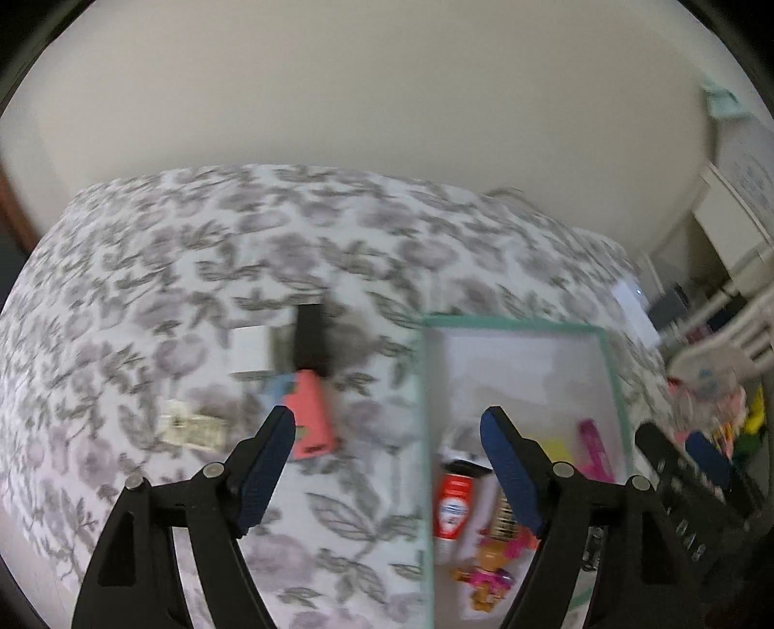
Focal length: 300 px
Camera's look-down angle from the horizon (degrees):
58
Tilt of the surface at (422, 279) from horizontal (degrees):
0
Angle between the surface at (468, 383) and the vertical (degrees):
89
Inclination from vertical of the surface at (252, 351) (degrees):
88
